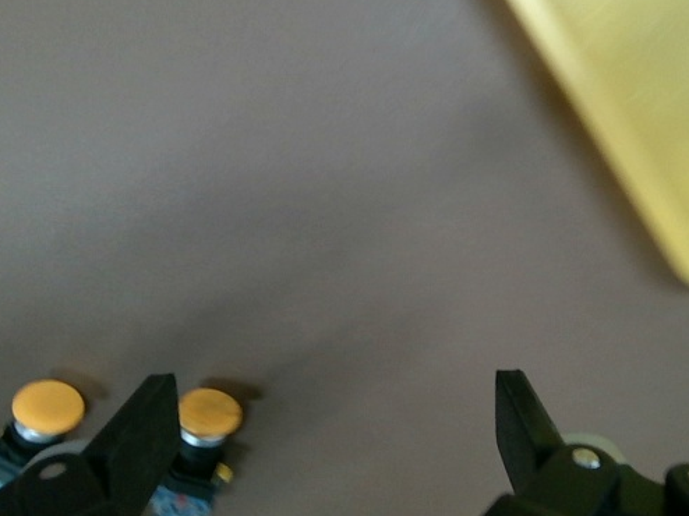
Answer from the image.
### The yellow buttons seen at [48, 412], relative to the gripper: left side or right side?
left

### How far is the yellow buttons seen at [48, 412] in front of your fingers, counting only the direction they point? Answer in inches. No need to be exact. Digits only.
6

